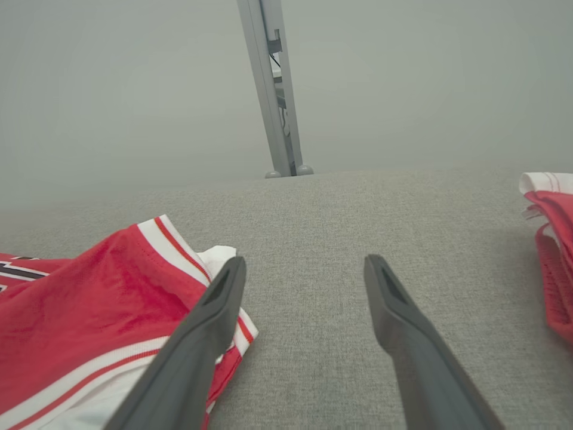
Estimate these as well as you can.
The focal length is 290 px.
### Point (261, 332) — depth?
179 mm

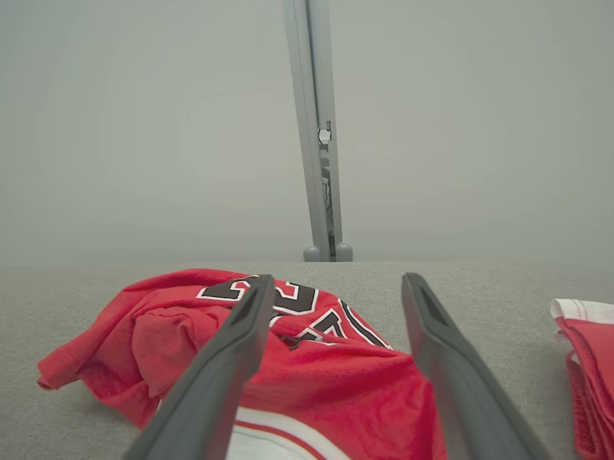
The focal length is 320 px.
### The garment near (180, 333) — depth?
168 mm

